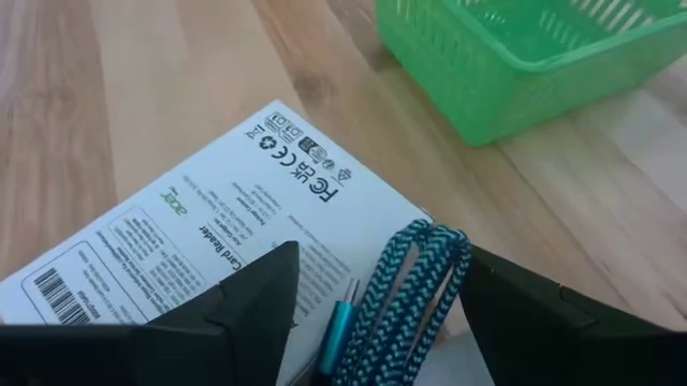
the point at [373, 152] depth from viewpoint (cm):
15
direct distance the point at [235, 294]–the point at [373, 152] (cm):
10
the point at [461, 341] distance from viewpoint (cm):
11
the point at [531, 120] camera range (cm):
15
the point at [649, 92] depth (cm):
19
the point at [257, 53] to the point at [403, 252] depth separation (cm):
9
the point at [235, 294] z distance from camera (cm):
7
the point at [257, 53] to the point at [461, 341] dist (cm):
17
